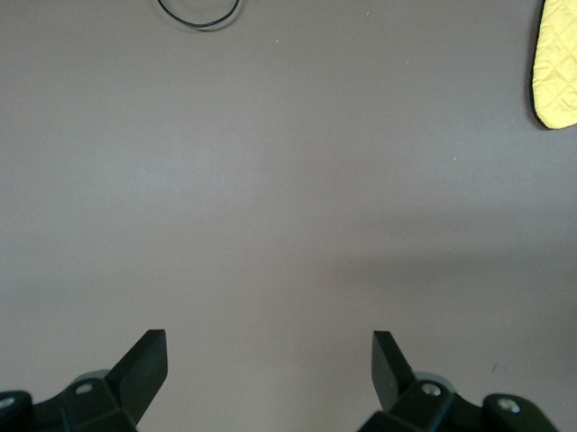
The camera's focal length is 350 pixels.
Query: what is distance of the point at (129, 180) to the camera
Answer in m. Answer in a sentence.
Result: The distance from the camera to the point at (129, 180) is 0.601 m.
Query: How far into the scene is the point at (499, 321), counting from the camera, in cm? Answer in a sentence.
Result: The distance from the camera to the point at (499, 321) is 60.9 cm.
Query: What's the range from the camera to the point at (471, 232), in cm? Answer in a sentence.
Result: The point at (471, 232) appears at a camera distance of 59.8 cm.
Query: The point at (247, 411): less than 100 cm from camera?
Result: yes
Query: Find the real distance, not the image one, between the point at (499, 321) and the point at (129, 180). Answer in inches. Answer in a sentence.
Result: The straight-line distance between the point at (499, 321) and the point at (129, 180) is 27.2 in.
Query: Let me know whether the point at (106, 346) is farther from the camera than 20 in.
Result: yes
